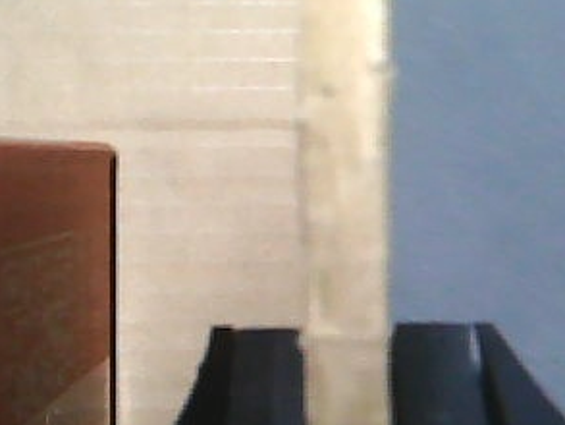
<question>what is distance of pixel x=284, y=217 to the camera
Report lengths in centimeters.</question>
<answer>28.4 cm</answer>
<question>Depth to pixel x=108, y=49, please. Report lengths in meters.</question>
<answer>0.271 m</answer>
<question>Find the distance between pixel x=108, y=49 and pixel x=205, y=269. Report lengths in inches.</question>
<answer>2.7 in</answer>
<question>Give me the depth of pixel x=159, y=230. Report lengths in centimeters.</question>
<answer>27.0 cm</answer>
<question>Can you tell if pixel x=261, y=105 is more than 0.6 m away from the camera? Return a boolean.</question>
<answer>False</answer>
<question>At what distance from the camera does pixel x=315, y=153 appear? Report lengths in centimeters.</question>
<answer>7.9 cm</answer>
